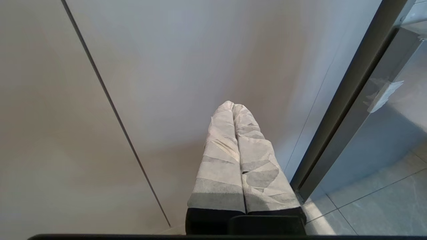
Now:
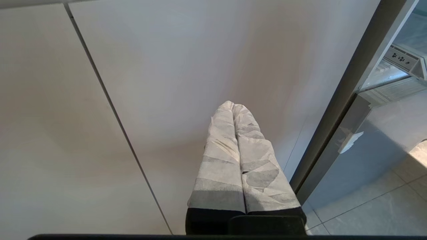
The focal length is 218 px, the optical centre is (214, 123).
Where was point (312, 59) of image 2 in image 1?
out of view
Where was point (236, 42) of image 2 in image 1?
out of view
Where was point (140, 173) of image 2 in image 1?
[126, 129]
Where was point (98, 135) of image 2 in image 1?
[61, 60]
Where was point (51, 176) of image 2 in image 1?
[2, 122]
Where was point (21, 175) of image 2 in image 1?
out of view
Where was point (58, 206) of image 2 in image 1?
[22, 170]
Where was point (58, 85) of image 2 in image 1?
out of view
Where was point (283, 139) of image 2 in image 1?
[299, 100]
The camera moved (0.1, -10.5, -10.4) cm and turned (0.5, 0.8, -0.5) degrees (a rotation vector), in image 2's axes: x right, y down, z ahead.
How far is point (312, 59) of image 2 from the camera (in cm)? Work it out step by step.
In image 1: out of view, so can't triangulate
Estimated depth ≈ 47.2 cm
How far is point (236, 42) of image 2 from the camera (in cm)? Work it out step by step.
In image 1: out of view, so can't triangulate
Estimated depth ≈ 36.2 cm
